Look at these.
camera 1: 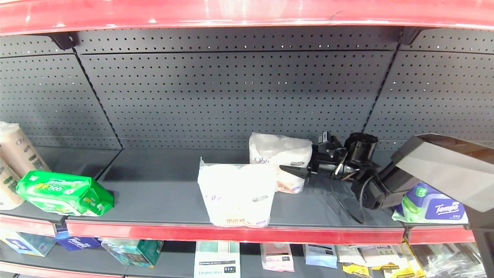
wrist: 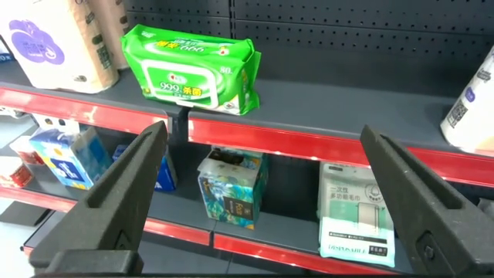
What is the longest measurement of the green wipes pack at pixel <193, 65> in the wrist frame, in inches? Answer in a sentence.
The physical length of the green wipes pack at pixel <193, 65> in the wrist frame comes to roughly 7.5 in.

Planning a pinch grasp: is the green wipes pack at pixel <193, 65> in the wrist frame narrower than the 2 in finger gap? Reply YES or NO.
NO

